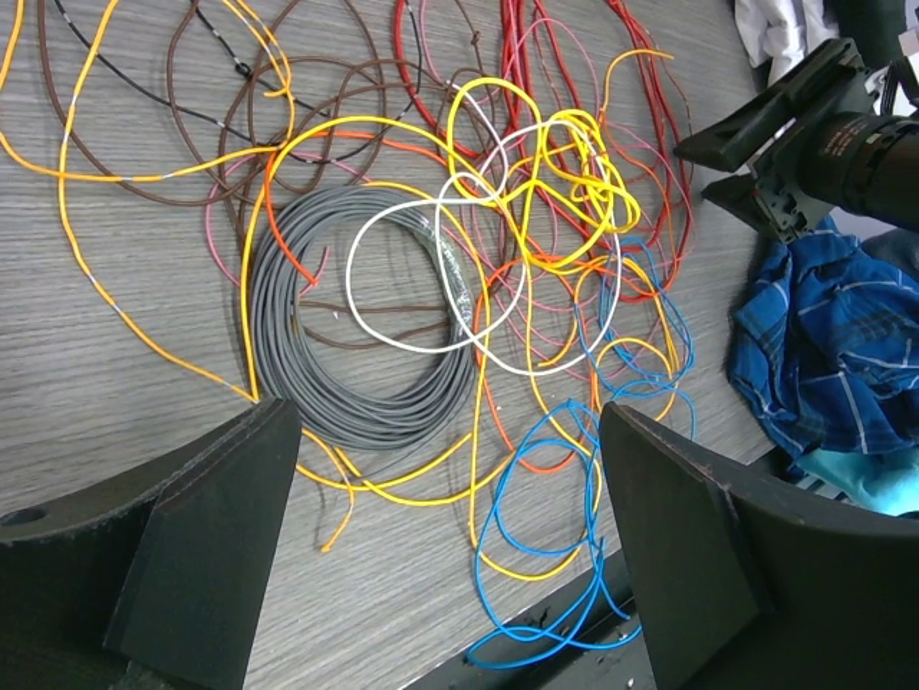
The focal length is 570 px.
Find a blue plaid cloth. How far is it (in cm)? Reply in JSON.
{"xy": [824, 352], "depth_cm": 48.2}
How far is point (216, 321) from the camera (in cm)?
22.3
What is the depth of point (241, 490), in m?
0.11
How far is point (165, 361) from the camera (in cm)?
20.9
